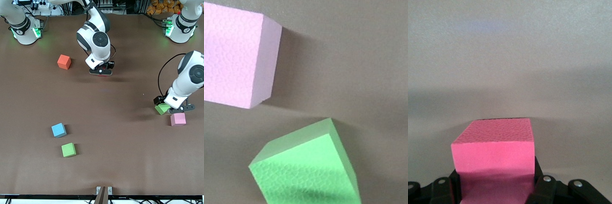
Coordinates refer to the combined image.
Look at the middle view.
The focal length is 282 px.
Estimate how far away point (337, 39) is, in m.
0.235
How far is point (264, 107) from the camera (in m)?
0.244
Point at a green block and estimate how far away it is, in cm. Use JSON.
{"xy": [306, 176], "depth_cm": 19.4}
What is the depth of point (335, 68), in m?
0.240
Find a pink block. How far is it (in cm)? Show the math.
Location: (216, 52)
Edges: (207, 100), (226, 6)
Span in pixels = √((226 - 207)² + (100 - 6)²) = 96 px
Real span ≈ 5.9 cm
Depth = focal length · real span / span in pixels = 282 · 5.9 / 96 = 17.3 cm
